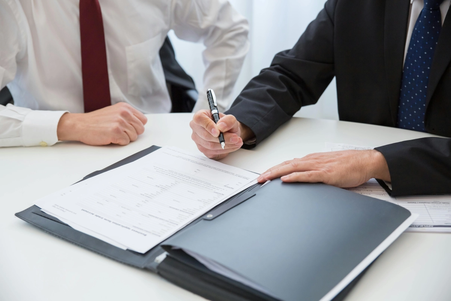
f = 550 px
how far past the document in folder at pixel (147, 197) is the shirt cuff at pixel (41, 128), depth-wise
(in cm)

about 19.2 centimetres

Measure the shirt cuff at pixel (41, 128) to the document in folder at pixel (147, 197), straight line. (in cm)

about 30.0 centimetres

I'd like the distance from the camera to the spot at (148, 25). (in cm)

about 117.3 centimetres

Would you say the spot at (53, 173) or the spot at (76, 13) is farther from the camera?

the spot at (76, 13)

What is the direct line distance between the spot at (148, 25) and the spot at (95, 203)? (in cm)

about 56.1 centimetres

